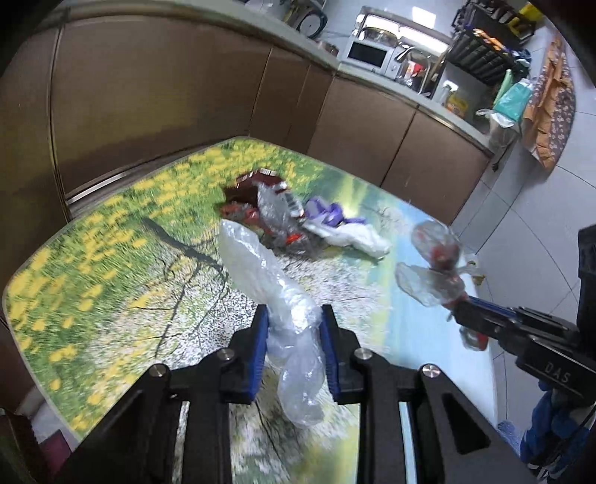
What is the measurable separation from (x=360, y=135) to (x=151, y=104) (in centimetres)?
99.5

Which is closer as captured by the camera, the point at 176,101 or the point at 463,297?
the point at 463,297

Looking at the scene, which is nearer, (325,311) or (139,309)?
(325,311)

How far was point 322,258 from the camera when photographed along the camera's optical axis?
0.26m

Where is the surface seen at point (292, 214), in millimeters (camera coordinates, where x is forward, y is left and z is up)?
(269, 4, 43)

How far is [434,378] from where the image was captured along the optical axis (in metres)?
0.06

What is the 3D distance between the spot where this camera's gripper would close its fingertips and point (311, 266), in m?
0.12

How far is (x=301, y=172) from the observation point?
43.4 cm

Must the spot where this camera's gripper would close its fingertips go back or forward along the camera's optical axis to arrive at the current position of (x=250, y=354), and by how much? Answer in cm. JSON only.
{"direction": "back", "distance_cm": 5.0}

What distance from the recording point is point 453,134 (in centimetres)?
80.2

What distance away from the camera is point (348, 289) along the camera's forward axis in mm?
241

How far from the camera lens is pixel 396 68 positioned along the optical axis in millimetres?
1062

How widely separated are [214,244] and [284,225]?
0.08m

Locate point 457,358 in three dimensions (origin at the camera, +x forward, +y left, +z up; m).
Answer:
(0.202, -0.195, -0.130)

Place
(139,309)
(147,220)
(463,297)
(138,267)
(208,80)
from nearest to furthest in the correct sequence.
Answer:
(463,297) → (139,309) → (138,267) → (147,220) → (208,80)

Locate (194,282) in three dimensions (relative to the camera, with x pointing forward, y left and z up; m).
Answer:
(0.193, 0.092, -0.029)

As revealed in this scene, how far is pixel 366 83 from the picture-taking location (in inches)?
34.15

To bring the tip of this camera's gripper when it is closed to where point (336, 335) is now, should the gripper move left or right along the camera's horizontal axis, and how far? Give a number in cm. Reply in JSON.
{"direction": "right", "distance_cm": 1.8}

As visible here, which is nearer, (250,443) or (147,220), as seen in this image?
(250,443)

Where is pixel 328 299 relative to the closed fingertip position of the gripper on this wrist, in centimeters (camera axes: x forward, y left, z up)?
(9.2, -3.3, -1.4)

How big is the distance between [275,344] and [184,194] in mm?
254

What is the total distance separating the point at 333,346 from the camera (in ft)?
0.28

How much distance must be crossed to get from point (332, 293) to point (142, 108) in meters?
0.45

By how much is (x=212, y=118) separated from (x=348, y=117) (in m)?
0.79

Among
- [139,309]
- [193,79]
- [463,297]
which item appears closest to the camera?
[463,297]

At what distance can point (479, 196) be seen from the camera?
31.96 inches

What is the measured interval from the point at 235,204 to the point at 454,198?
1.17 meters
